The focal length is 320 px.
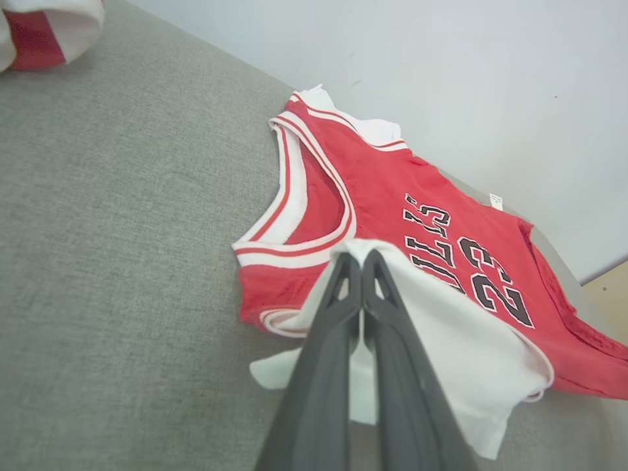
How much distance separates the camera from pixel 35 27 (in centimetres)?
16.2

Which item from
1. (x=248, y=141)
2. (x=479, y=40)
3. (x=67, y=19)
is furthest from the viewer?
(x=479, y=40)

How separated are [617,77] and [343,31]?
0.592 m

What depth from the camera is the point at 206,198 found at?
195mm

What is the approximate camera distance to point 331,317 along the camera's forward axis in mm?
76

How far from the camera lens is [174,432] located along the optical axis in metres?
0.129

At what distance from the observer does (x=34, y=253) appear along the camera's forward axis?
0.455 feet

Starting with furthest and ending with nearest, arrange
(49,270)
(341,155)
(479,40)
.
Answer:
(479,40) → (341,155) → (49,270)

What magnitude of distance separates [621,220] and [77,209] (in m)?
1.349

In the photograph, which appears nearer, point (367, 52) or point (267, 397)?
point (267, 397)

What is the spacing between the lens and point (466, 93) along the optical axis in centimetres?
59.1

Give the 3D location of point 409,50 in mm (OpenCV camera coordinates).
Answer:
(163, -322, 528)

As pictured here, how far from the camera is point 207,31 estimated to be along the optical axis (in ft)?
1.608

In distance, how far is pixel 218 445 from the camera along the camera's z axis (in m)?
0.133

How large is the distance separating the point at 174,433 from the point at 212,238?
92mm

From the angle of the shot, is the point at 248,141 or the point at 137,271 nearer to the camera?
the point at 137,271

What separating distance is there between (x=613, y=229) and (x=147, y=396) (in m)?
1.348

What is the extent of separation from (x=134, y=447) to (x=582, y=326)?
0.421m

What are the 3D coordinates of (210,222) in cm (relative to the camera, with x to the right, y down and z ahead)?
(-5.8, -0.7, 18.7)

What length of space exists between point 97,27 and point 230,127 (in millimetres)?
96

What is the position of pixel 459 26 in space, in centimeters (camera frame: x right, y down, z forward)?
(24.5, -35.5, 50.4)

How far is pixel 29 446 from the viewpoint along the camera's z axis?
0.109 meters

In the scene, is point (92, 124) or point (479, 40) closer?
point (92, 124)
